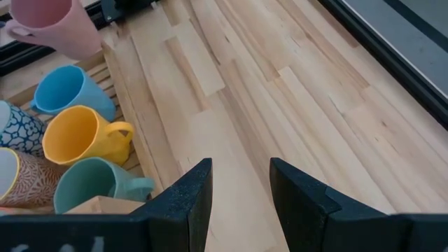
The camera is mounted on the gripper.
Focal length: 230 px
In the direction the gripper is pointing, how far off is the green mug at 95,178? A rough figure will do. 18 cm
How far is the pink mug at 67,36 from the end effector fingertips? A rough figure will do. 38 cm
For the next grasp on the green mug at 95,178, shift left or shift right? left
